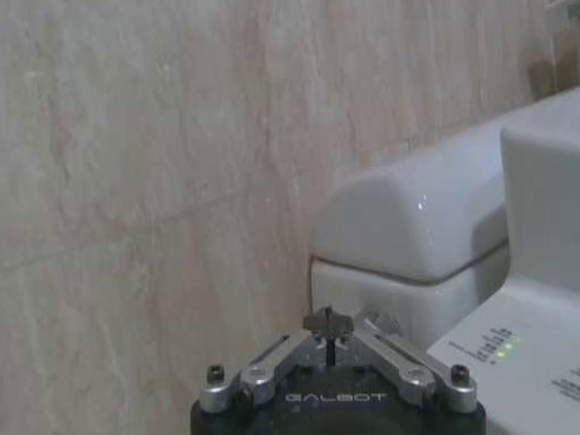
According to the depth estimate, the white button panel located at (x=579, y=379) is 14.7cm from the camera.
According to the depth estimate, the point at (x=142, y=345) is 30.5cm from the camera.
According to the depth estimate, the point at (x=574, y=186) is 17.8cm from the camera.
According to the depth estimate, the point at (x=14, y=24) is 26.9cm from the camera.
